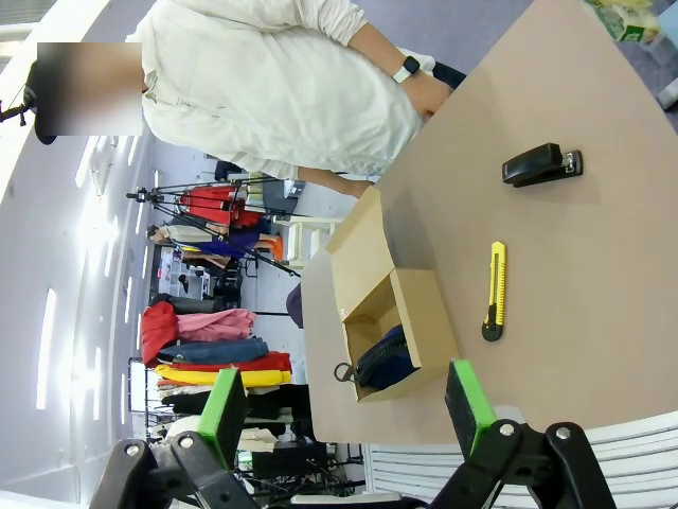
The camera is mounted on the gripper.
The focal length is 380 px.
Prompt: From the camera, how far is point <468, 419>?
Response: Roughly 10.7 centimeters

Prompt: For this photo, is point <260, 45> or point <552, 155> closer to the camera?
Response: Point <552, 155>

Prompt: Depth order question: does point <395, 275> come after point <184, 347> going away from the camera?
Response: No

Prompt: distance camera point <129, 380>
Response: Roughly 593.0 centimeters

